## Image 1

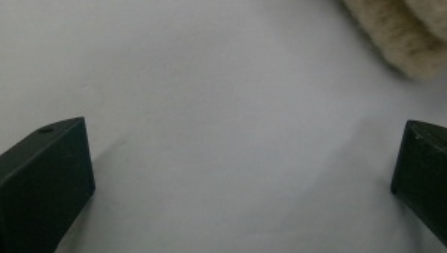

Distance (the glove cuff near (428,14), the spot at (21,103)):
5.2 inches.
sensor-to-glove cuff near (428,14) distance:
3.9 inches.
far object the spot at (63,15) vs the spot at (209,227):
The spot at (63,15).
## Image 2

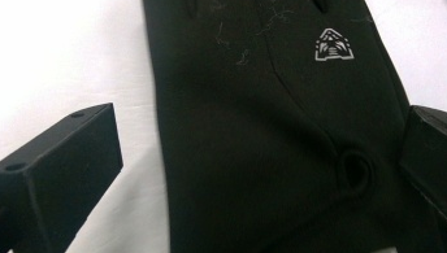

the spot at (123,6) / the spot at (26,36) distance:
1.9 inches.
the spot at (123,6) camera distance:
5.8 inches.
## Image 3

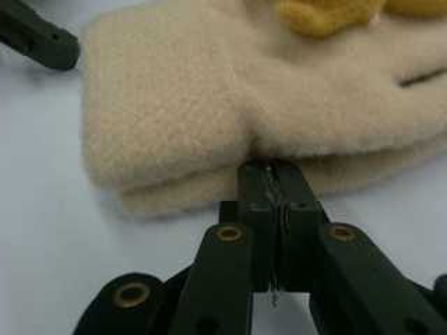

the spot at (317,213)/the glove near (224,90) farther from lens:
The glove near (224,90).
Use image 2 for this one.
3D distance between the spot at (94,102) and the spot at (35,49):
1.6 inches.
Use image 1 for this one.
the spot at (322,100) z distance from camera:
4.4 inches.
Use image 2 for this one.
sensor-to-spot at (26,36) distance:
5.5 inches.
